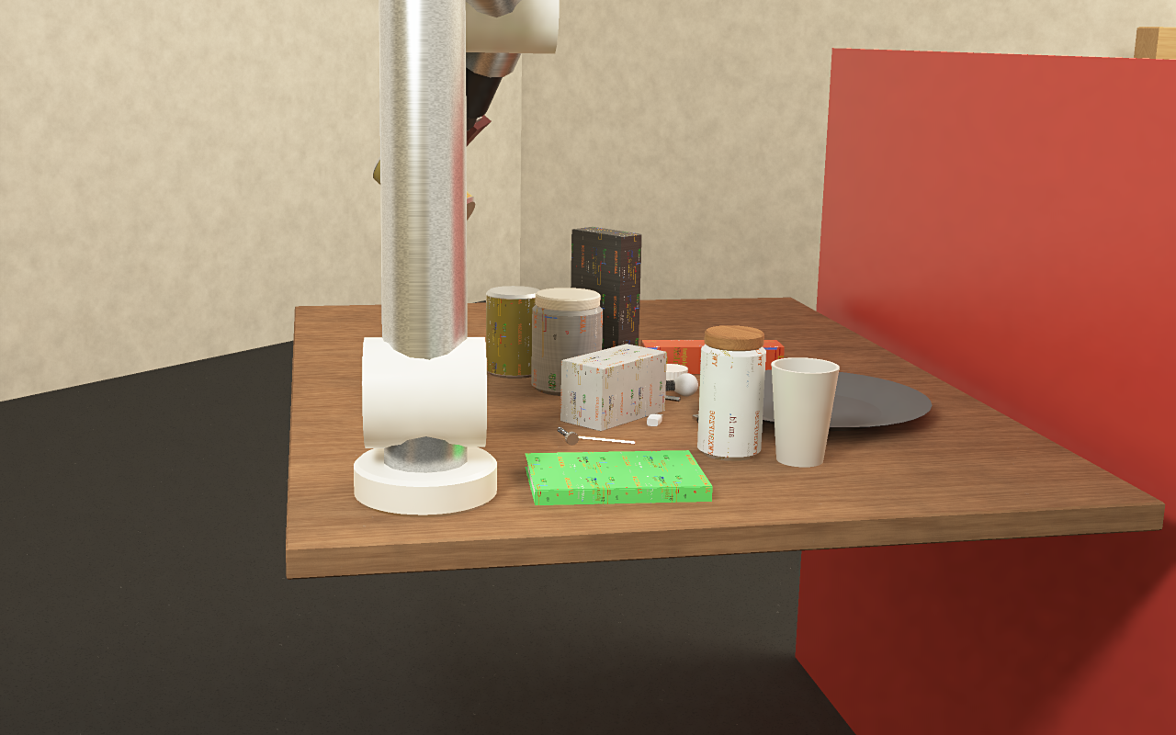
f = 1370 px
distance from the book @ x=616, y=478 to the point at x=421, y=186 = 0.34 metres.
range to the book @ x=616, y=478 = 1.33 metres.
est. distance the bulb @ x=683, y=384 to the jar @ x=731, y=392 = 0.27 metres.
